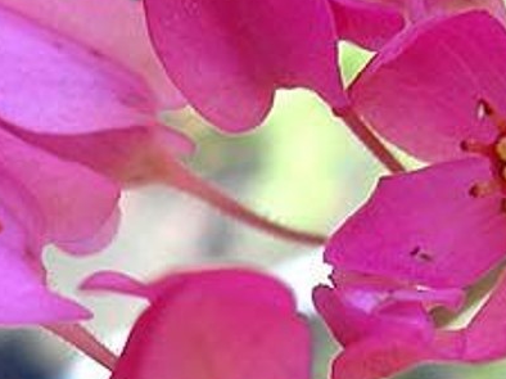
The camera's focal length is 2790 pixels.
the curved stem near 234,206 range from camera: 167 millimeters
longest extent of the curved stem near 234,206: 11 millimeters
